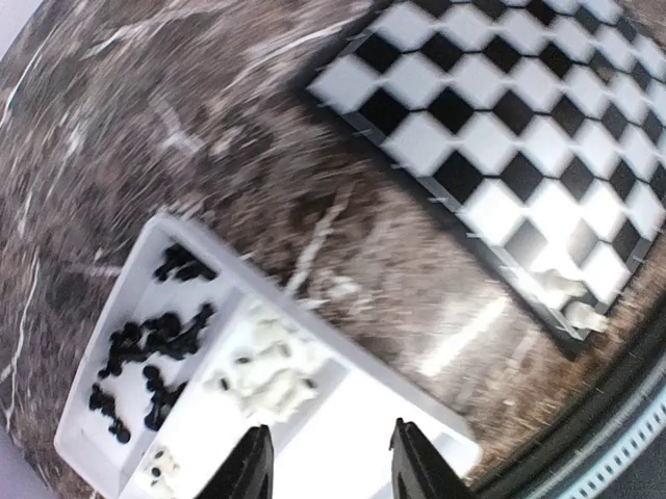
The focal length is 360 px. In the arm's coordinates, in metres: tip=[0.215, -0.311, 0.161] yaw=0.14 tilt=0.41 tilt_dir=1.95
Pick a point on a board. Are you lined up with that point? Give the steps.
Board: at (520, 134)
Spot straight below the gripper: (353, 324)
Offset right in the image ≈ 0.117 m
Offset up in the image ≈ 0.127 m
Image right, in the arm's axes = (cos(yaw), sin(yaw)) = (cos(0.14), sin(0.14)) = (0.990, 0.140)
Image up, in the arm's axes = (-sin(yaw), cos(yaw)) = (-0.140, 0.990)
Move = offset right × image right + offset up × image up = 0.117 × (0.990, 0.140) + 0.127 × (-0.140, 0.990) = (0.098, 0.142) m
Target = tip + move = (0.215, -0.311) + (0.098, 0.142) = (0.313, -0.169) m
Distance to move = √(0.098² + 0.142²) = 0.173 m
Lined up (within 0.02 m)? 0.173 ≥ 0.02, so no
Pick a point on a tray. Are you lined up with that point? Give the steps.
Tray: at (342, 438)
Spot straight below the gripper: (353, 324)
Offset right in the image ≈ -0.007 m
Offset up in the image ≈ -0.089 m
Image right, in the arm's axes = (cos(yaw), sin(yaw)) = (cos(0.14), sin(0.14)) = (0.990, 0.140)
Image up, in the arm's axes = (-sin(yaw), cos(yaw)) = (-0.140, 0.990)
Move = offset right × image right + offset up × image up = -0.007 × (0.990, 0.140) + (-0.089) × (-0.140, 0.990) = (0.006, -0.089) m
Target = tip + move = (0.215, -0.311) + (0.006, -0.089) = (0.221, -0.400) m
Distance to move = √(0.006² + (-0.089)²) = 0.089 m
Lined up (within 0.02 m)? 0.089 ≥ 0.02, so no
